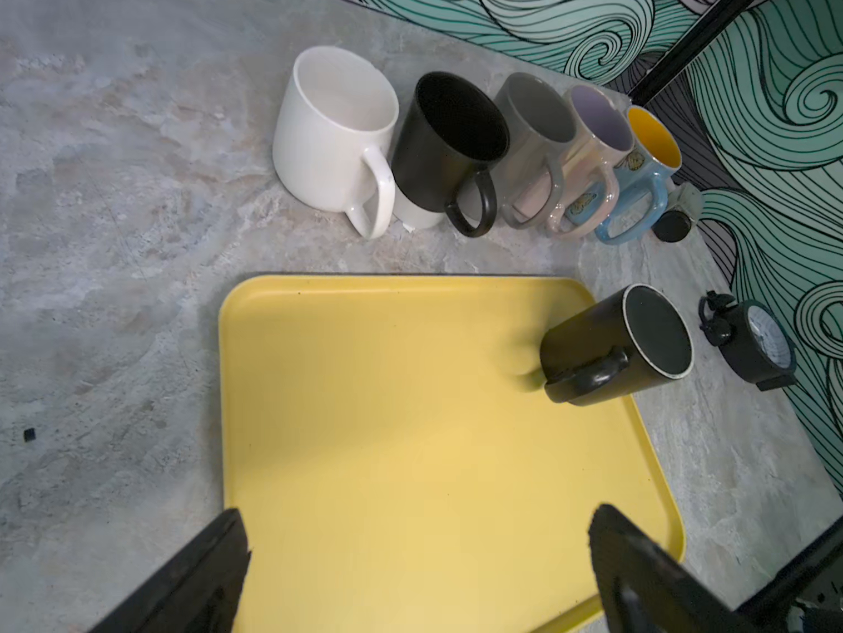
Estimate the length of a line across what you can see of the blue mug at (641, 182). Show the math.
Real size ≈ 14.5 cm
Edge pixels: (625, 242), (659, 120)
Size in the image = √((659 − 625)² + (242 − 120)²) = 127 px
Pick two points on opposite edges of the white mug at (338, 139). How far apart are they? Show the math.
Real size ≈ 8.8 cm
Edge pixels: (276, 125), (387, 150)
Size in the image = √((387 − 276)² + (150 − 125)²) = 114 px
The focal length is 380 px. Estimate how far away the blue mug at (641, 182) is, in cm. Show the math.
Distance from the camera = focal length × real size ÷ size in the image = 380 × 14.5 ÷ 127 = 43.4 cm
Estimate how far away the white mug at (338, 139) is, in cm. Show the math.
Distance from the camera = focal length × real size ÷ size in the image = 380 × 8.8 ÷ 114 = 29.3 cm
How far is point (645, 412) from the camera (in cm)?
41.1
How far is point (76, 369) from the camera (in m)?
0.220
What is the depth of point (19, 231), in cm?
23.5
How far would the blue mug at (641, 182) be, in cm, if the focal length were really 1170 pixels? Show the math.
Distance from the camera = focal length × real size ÷ size in the image = 1170 × 14.5 ÷ 127 = 133.6 cm
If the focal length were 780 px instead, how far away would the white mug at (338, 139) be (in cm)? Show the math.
Distance from the camera = focal length × real size ÷ size in the image = 780 × 8.8 ÷ 114 = 60.2 cm
